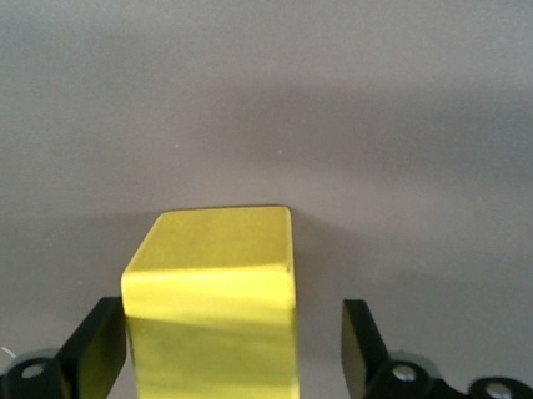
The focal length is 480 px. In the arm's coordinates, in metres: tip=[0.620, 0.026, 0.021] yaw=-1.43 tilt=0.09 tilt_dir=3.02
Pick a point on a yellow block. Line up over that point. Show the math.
Yellow block: pixel (216, 326)
Spot straight below the gripper: (237, 320)
Gap right in the picture ≈ -0.004 m
Gap up in the picture ≈ 0.013 m
Picture right, in the arm's axes = (cos(yaw), sin(yaw)) = (cos(-1.43), sin(-1.43)) = (0.140, -0.990)
Picture up, in the arm's axes = (-sin(yaw), cos(yaw)) = (0.990, 0.140)
Move = gap right * picture right + gap up * picture up = -0.004 * (0.140, -0.990) + 0.013 * (0.990, 0.140) = (0.012, 0.006) m
Target = tip + move = (0.620, 0.026) + (0.012, 0.006) = (0.632, 0.032) m
Distance to move = sqrt(0.012^2 + 0.006^2) = 0.013 m
Lined up already (within 0.02 m)? 0.013 < 0.02, so yes
